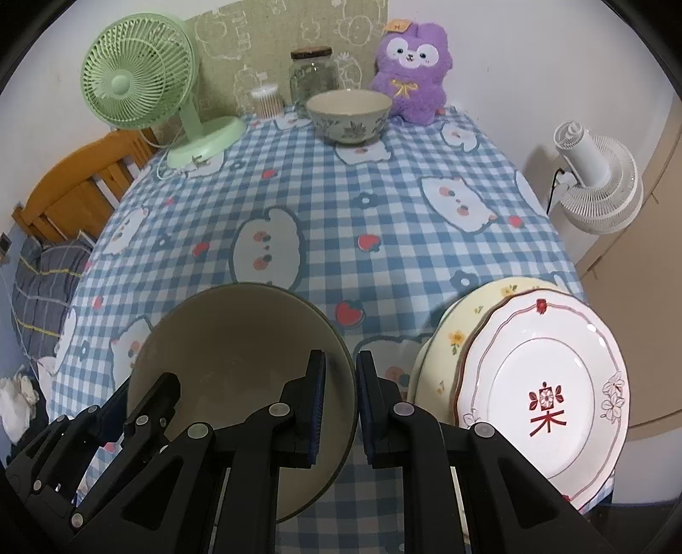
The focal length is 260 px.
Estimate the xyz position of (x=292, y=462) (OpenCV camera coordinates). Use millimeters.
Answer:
(-13, 48, 63)

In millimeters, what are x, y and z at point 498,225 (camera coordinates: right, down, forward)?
(185, -79, 259)

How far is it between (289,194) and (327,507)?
1.044 ft

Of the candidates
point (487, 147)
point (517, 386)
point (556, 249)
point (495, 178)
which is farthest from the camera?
point (487, 147)

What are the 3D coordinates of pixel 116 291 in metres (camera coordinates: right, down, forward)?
(-0.287, -0.001, 0.248)

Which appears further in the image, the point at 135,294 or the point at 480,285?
the point at 135,294

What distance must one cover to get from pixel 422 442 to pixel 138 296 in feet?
1.04

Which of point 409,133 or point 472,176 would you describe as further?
point 409,133

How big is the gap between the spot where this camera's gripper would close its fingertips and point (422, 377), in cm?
5.6

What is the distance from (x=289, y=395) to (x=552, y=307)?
0.20m

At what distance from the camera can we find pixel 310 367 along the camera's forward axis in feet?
0.33

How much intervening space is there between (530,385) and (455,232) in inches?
6.72

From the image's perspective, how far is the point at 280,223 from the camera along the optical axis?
0.900ft

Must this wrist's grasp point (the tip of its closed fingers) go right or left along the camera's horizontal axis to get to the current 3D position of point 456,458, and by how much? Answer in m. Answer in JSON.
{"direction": "right", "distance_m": 0.034}

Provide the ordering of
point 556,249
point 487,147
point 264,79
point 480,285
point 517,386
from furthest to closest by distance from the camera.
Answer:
point 264,79 → point 487,147 → point 556,249 → point 480,285 → point 517,386

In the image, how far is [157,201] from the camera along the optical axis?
328 millimetres

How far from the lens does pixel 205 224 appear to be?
0.938 feet

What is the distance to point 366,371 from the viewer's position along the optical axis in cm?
9.7

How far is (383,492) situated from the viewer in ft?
0.48

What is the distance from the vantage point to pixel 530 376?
0.496 ft

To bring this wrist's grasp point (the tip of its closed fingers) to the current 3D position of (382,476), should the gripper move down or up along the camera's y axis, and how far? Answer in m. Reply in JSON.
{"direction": "down", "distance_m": 0.095}

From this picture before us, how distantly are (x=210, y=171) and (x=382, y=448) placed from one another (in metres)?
0.43

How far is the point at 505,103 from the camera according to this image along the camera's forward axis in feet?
1.33

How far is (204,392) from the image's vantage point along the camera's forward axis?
0.448ft

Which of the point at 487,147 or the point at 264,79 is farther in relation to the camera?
the point at 264,79

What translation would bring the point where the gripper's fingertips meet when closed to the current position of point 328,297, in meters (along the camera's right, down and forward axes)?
(-0.010, -0.032, 0.097)

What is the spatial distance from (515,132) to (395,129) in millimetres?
410
